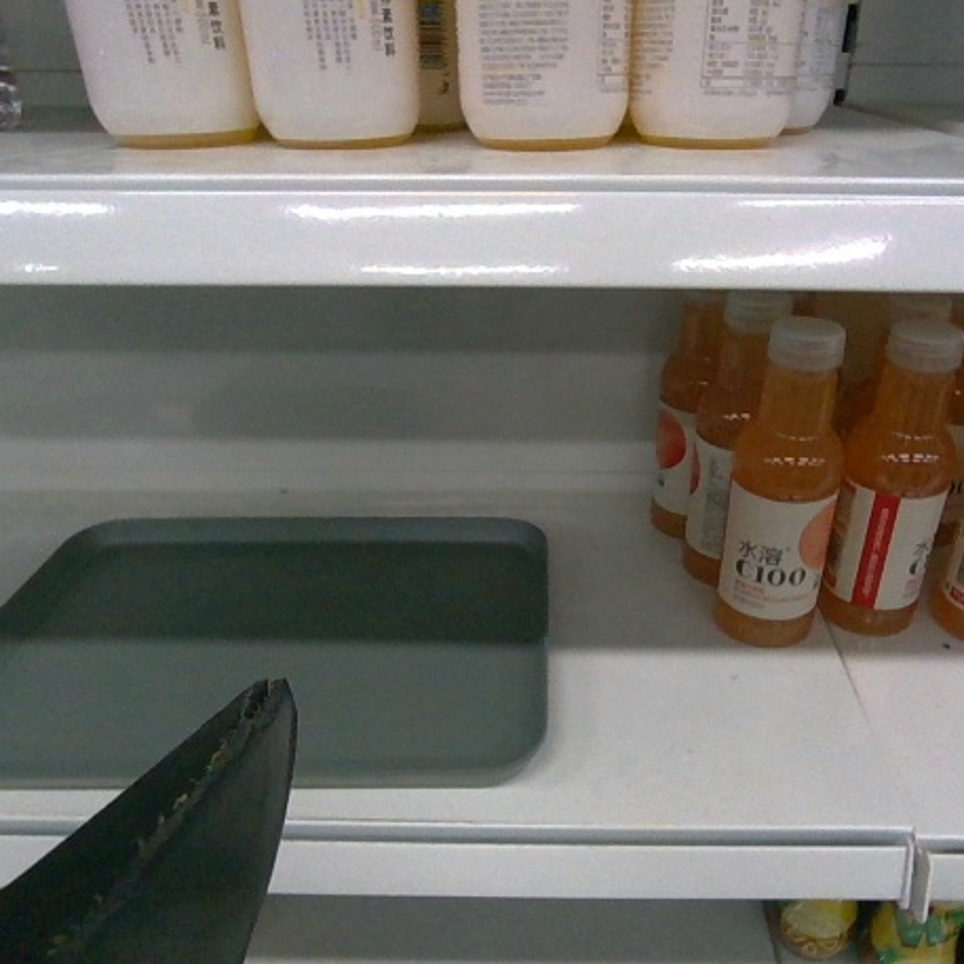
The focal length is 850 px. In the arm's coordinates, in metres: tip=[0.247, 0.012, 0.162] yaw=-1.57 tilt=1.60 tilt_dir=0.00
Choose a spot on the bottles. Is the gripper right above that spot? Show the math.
Bottles: pixel (895, 488)
Spot straight below the gripper: below the image
Error right in the image ≈ 0.180 m
Error up in the image ≈ 0.359 m
Image right, in the arm's axes = (cos(yaw), sin(yaw)) = (cos(-1.57), sin(-1.57)) = (0.001, -1.000)
Image up, in the arm's axes = (-sin(yaw), cos(yaw)) = (1.000, 0.001)
Move = error right × image right + error up × image up = 0.180 × (0.001, -1.000) + 0.359 × (1.000, 0.001) = (0.359, -0.180) m
Target = tip + move = (0.247, 0.012) + (0.359, -0.180) = (0.606, -0.168) m
Distance to move = √(0.359² + (-0.180)²) = 0.402 m
Lined up (within 0.02 m)? 0.402 ≥ 0.02, so no
